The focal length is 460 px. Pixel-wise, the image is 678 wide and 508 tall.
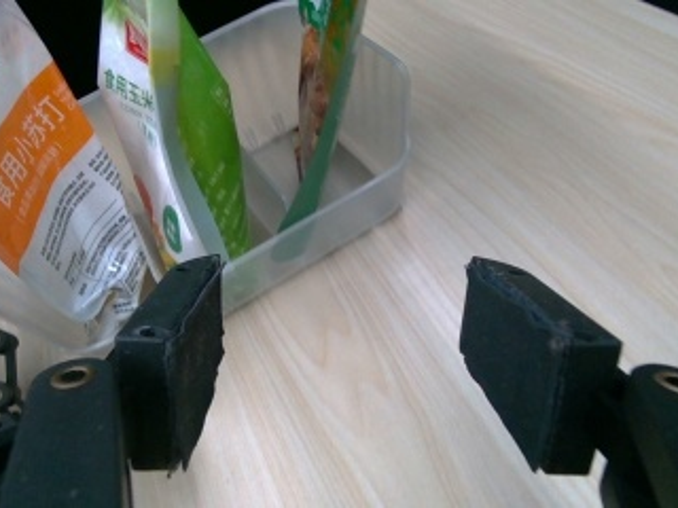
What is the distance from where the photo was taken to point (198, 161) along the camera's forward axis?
0.728 feet

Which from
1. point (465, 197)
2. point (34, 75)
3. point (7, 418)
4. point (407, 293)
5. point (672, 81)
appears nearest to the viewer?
point (7, 418)

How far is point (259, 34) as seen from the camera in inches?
12.18

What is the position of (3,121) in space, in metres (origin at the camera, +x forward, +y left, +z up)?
(0.188, 0.147, 0.058)

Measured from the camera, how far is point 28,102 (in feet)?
0.685

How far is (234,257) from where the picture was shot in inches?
9.55

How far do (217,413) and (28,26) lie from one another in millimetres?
223

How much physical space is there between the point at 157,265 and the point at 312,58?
0.152m

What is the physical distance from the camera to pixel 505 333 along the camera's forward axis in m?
0.089

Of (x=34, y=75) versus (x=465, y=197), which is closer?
(x=34, y=75)

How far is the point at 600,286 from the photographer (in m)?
0.258

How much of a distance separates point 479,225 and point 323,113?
0.128 metres

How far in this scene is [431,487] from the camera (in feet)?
0.699

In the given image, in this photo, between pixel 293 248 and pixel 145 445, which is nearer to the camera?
pixel 145 445

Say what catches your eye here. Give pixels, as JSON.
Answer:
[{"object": "bin", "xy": [359, 180]}]

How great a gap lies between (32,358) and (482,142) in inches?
13.30

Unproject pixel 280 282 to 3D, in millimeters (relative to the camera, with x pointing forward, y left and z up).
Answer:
(290, 37, -18)

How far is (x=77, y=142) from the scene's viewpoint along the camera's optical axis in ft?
0.752
